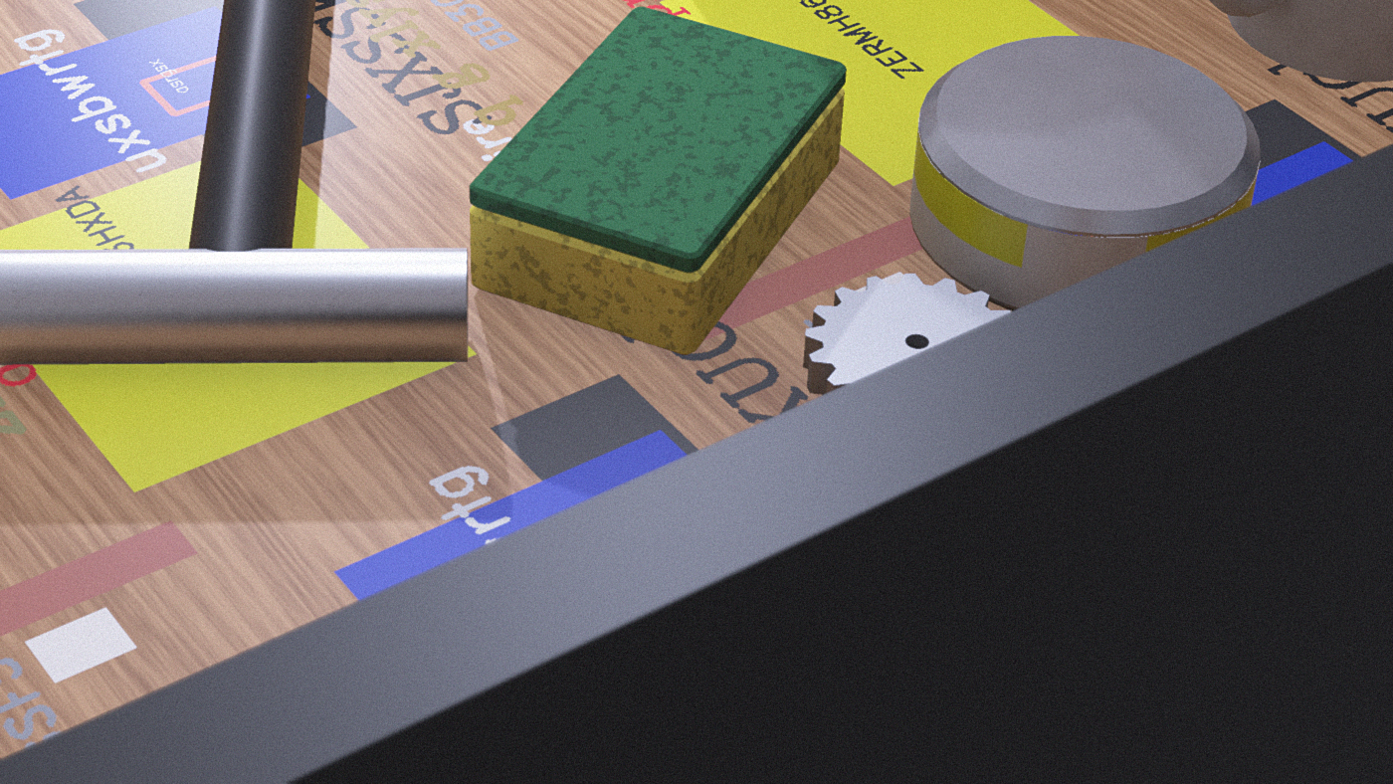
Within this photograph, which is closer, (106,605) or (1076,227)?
(106,605)

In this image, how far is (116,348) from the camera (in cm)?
64.3

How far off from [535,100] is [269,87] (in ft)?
0.258

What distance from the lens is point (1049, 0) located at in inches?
31.37

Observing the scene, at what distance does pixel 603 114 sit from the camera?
2.256 ft

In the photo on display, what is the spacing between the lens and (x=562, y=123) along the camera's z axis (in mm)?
684

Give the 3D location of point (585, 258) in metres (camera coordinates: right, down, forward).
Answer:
(-0.026, -0.032, 0.659)

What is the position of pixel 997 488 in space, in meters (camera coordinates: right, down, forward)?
(0.038, 0.012, 0.349)

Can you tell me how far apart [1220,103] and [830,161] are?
10.1cm

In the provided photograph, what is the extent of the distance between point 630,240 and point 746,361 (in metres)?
0.043

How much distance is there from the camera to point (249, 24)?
0.725 metres

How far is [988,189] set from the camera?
0.666m

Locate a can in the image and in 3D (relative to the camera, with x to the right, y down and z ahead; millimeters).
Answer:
[1072, 162], at (91, -56, 673)

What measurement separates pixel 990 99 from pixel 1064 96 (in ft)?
0.062

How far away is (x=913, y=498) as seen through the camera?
0.339m

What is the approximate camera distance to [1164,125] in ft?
2.254

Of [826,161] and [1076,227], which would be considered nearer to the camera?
[1076,227]
